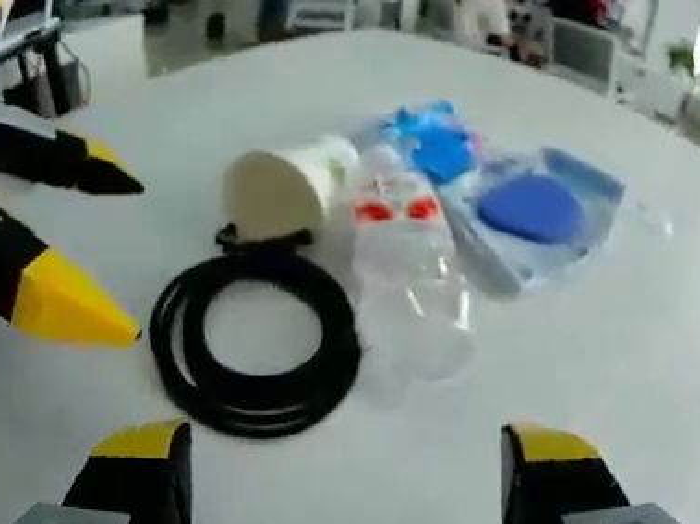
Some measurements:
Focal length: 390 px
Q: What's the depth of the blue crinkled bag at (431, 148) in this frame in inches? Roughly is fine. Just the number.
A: 13
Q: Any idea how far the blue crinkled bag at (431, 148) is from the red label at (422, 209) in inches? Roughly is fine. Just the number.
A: 6
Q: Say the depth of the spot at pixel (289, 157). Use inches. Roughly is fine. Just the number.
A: 8
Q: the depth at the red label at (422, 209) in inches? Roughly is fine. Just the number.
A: 8
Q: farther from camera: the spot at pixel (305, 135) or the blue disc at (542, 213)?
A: spot at pixel (305, 135)
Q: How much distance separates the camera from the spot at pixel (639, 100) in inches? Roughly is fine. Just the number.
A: 75
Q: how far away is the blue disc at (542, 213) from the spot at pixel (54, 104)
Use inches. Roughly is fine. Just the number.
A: 34
